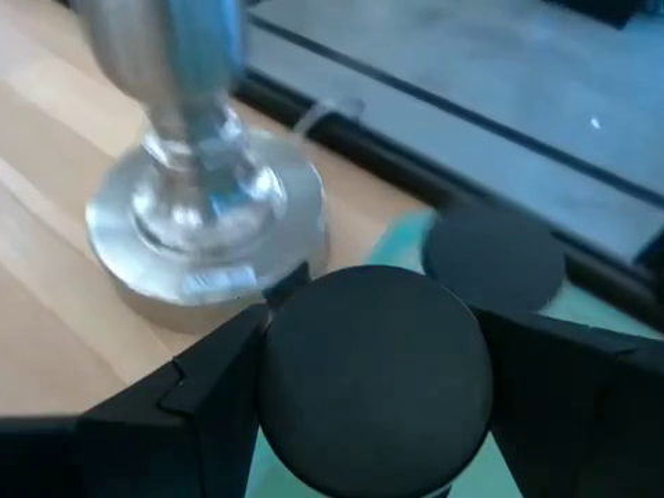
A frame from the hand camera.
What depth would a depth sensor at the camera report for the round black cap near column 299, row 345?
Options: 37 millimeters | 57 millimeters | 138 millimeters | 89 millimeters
89 millimeters
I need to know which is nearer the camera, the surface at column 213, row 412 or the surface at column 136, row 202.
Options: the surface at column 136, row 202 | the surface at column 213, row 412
the surface at column 213, row 412
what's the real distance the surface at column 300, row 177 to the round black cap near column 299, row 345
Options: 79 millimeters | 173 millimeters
173 millimeters
